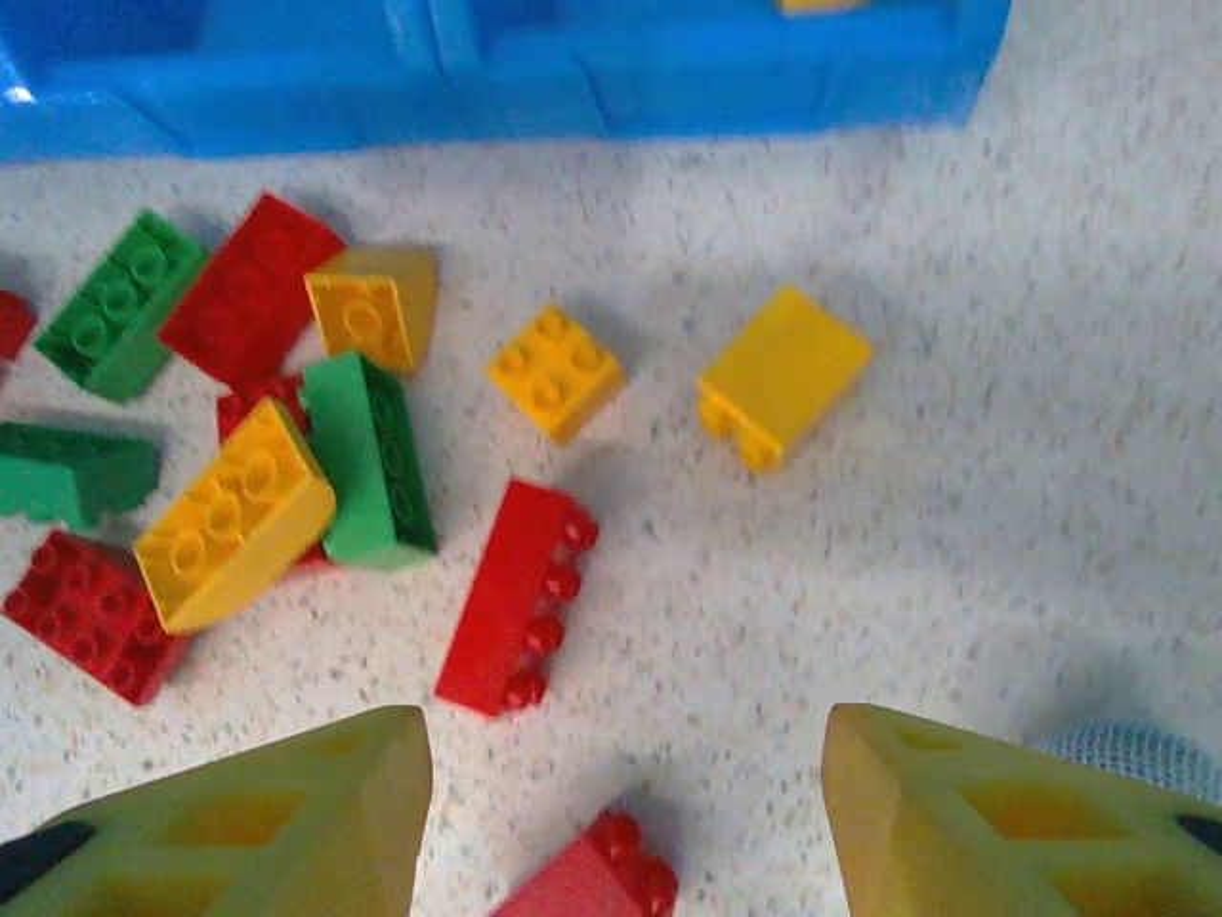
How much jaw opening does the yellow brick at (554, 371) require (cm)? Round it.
About 3 cm
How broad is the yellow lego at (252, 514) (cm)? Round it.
About 4 cm
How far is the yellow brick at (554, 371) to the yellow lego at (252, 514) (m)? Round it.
About 0.10 m
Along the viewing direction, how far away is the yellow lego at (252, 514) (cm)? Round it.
About 21 cm
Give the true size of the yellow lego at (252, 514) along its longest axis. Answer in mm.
About 64 mm
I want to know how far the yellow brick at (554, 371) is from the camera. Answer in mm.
About 229 mm
